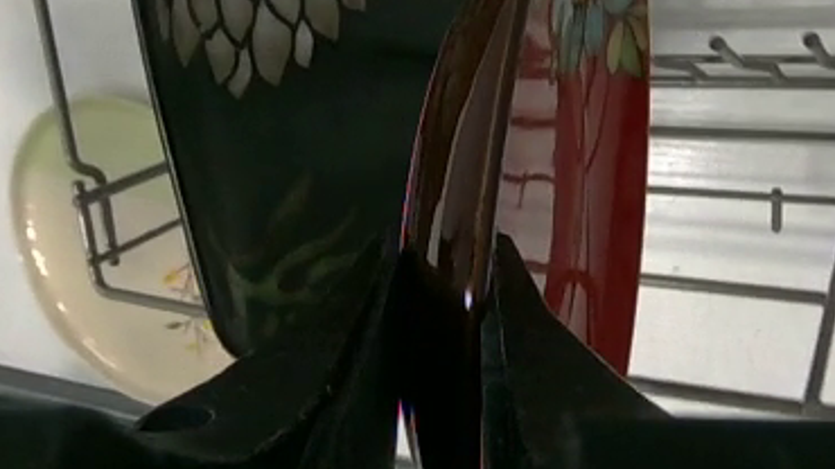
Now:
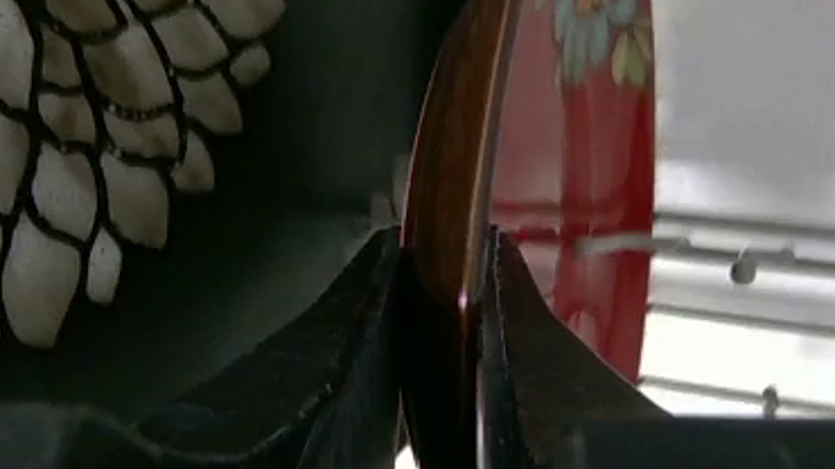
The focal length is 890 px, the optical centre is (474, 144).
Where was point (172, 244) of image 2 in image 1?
[341, 40]
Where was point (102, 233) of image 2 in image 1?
[302, 22]
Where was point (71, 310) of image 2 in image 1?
[286, 65]
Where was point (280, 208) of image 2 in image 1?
[406, 30]
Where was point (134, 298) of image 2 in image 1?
[321, 68]
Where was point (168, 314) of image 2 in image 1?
[340, 84]
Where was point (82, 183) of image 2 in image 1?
out of view
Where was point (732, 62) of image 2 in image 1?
out of view
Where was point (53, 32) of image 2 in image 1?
out of view
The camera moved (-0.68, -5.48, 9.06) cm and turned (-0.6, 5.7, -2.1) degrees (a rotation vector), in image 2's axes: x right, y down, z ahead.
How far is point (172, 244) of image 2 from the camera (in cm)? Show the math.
In image 1: (341, 40)
Lens distortion: small
Corrected for the turn = (341, 40) rotated by (0.6, -5.7, 2.1) degrees = (253, 22)
Disparity in y = 22 - 244 = -222 px
Pixels from centre = 22 - 144 = -122 px
Depth = (focal length * move down - pixels from centre * move ahead) / disparity = (890 * (-5.48) - (-122) * 9.06) / (-222) = (-4877.2 - (-1105.32)) / (-222) = -3771.88 / (-222) = 17.0 cm
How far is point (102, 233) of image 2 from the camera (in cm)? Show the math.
In image 1: (302, 22)
Lens distortion: small
Corrected for the turn = (302, 22) rotated by (0.6, -5.7, 2.1) degrees = (213, 1)
Disparity in y = 1 - 233 = -232 px
Pixels from centre = 1 - 144 = -143 px
Depth = (focal length * move down - pixels from centre * move ahead) / disparity = (890 * (-5.48) - (-143) * 9.06) / (-232) = (-4877.2 - (-1295.58)) / (-232) = -3581.62 / (-232) = 15.4 cm
